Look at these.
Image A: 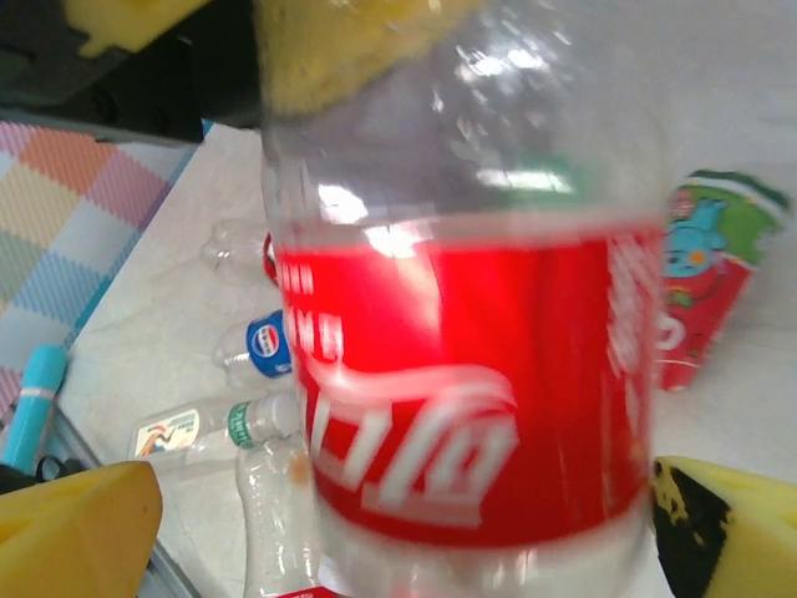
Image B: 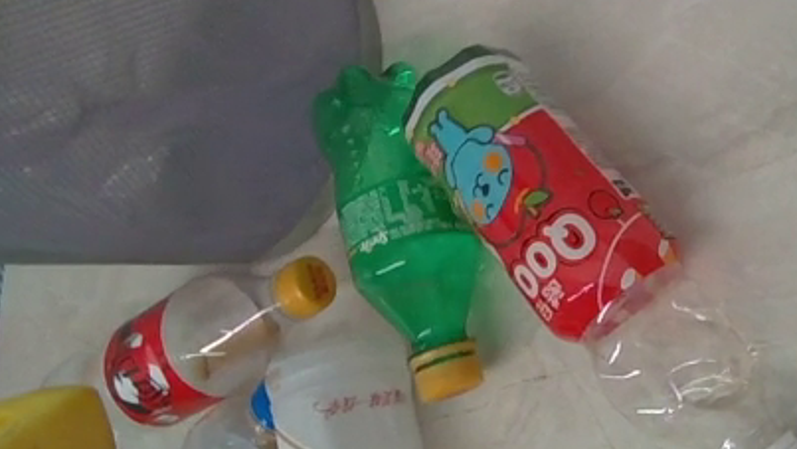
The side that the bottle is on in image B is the right.
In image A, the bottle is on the left.
